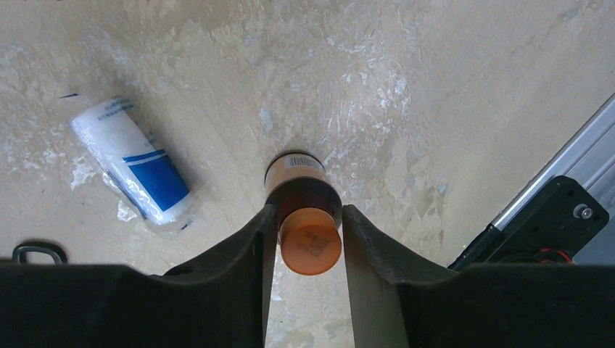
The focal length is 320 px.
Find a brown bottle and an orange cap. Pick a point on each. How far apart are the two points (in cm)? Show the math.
Brown bottle: pixel (302, 193), depth ≈ 15.7 cm
Orange cap: pixel (310, 242), depth ≈ 13.9 cm
Gap across the image ≈ 2.1 cm
Depth gap = 15.7 - 13.9 = 1.8 cm
Distance = √(gap across the image² + depth gap²) = √(2.1² + 1.8²) = 2.8 cm
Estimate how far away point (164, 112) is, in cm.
20.8
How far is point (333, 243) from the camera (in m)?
0.141
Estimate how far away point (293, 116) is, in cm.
22.1
